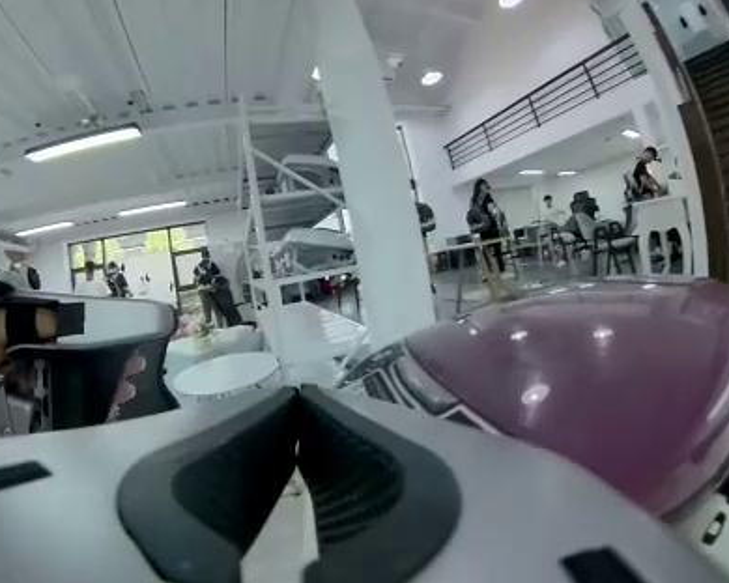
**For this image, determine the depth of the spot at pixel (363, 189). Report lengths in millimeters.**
1238 mm

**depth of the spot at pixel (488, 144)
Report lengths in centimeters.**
641.3 cm

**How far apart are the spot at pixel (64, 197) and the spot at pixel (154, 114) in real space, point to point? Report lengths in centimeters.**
279.2 cm

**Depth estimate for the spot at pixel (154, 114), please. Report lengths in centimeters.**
198.0 cm

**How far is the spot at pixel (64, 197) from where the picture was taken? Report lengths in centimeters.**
275.3 cm

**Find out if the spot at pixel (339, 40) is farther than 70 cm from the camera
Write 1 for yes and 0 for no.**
1

